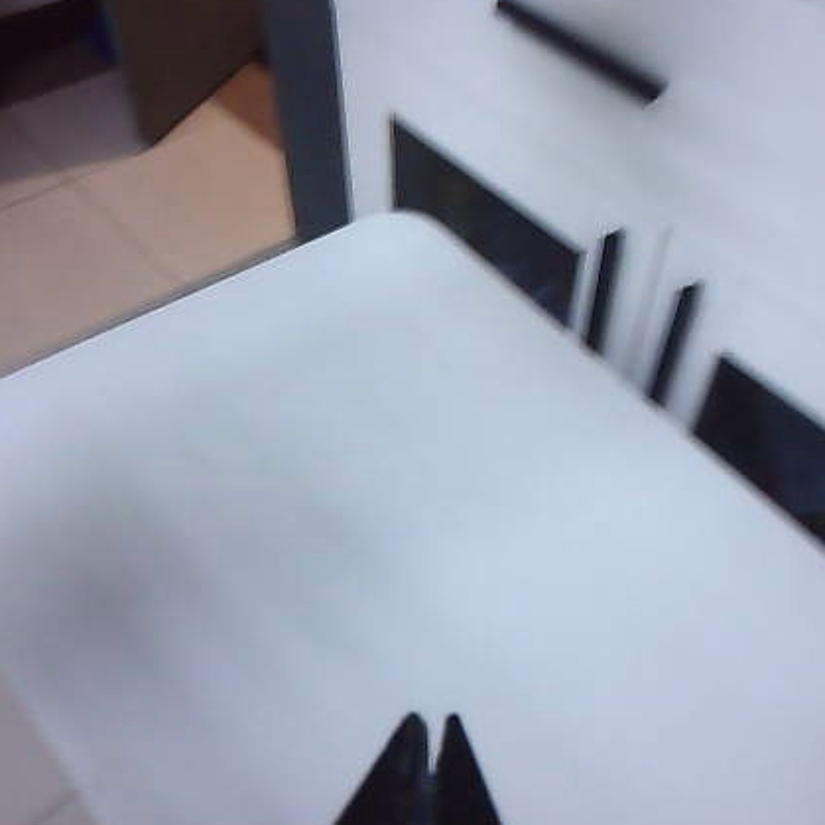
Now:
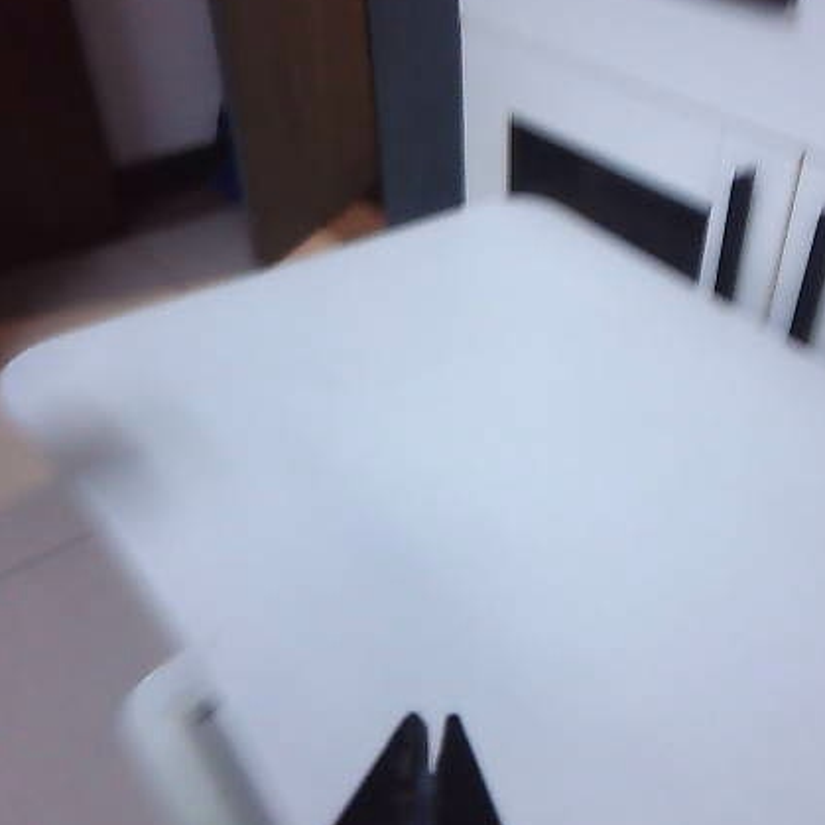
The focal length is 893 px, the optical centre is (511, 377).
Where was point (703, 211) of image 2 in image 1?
[575, 252]
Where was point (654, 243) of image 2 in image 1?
[534, 266]
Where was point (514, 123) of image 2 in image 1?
[396, 122]
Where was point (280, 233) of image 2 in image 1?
[164, 111]
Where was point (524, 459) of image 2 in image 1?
[397, 556]
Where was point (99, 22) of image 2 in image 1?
out of view
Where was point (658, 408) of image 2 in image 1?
[524, 488]
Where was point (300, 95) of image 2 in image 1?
out of view
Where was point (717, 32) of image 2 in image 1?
[589, 100]
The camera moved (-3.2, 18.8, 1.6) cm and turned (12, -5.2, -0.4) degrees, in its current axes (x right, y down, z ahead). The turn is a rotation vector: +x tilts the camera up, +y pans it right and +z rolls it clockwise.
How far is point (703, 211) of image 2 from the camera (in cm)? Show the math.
Same point in image 1: (575, 252)
Lens distortion: small
Corrected for the turn = (575, 252) rotated by (-12, 5.2, 0.4) degrees = (657, 440)
Disparity in y = 440 - 211 = 229 px
Pixels from centre = 440 - 377 = 63 px
Depth = (focal length * move down - pixels from centre * move ahead) / disparity = (893 * 18.8 - 63 * 1.6) / 229 = (16788.4 - 100.8) / 229 = 16687.6 / 229 = 72.9 cm
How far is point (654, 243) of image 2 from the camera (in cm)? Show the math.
Same point in image 1: (534, 266)
Lens distortion: small
Corrected for the turn = (534, 266) rotated by (-12, 5.2, 0.4) degrees = (616, 454)
Disparity in y = 454 - 243 = 211 px
Pixels from centre = 454 - 377 = 77 px
Depth = (focal length * move down - pixels from centre * move ahead) / disparity = (893 * 18.8 - 77 * 1.6) / 211 = (16788.4 - 123.2) / 211 = 16665.2 / 211 = 79.0 cm
